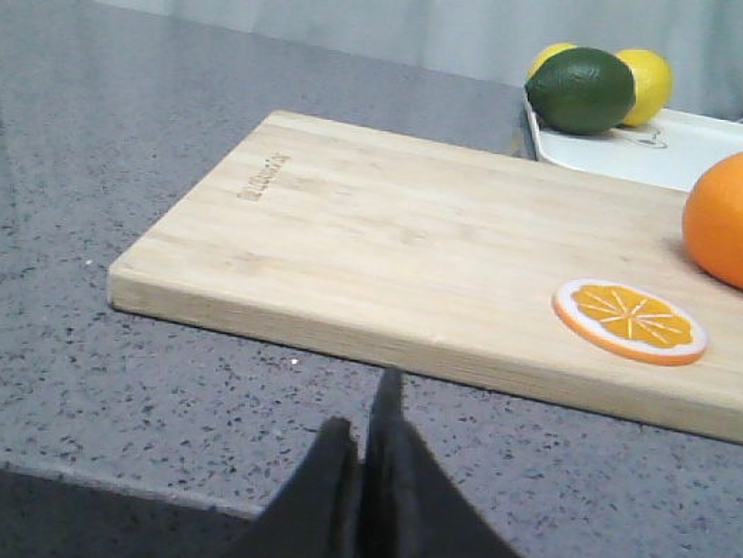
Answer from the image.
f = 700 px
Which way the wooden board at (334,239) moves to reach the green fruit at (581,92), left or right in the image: right.
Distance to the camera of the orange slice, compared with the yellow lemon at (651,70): closer.
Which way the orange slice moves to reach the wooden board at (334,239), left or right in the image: left.
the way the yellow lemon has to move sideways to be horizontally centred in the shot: left.
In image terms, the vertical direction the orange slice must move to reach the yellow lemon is up.
